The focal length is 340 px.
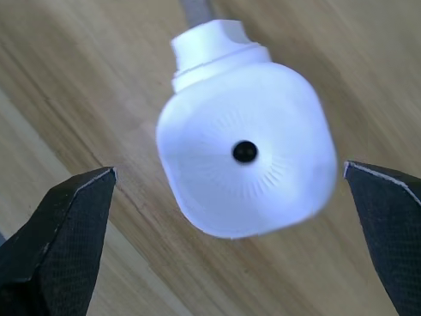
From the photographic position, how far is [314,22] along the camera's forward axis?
0.453ft

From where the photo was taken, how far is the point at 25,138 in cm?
15.6

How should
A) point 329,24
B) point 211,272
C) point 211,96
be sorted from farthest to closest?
point 211,272, point 329,24, point 211,96

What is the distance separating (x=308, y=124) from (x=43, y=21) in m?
0.122

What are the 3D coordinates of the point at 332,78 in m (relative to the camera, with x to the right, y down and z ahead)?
(0.053, -0.034, 0.143)

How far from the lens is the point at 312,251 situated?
16.1cm

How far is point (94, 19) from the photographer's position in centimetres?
14.0

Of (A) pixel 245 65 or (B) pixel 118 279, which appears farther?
(B) pixel 118 279

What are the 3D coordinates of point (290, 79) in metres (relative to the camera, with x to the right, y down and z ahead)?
(0.023, -0.023, 0.097)

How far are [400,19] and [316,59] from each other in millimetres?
37

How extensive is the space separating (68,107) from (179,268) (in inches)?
3.67

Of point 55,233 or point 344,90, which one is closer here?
point 55,233

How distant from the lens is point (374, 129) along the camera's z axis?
0.146 meters

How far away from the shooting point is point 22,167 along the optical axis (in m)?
0.160

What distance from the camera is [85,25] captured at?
141 millimetres

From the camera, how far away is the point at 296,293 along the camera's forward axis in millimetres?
167

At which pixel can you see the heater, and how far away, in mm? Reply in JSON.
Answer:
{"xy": [245, 160], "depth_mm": 103}

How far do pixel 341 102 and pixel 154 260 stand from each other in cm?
11.5
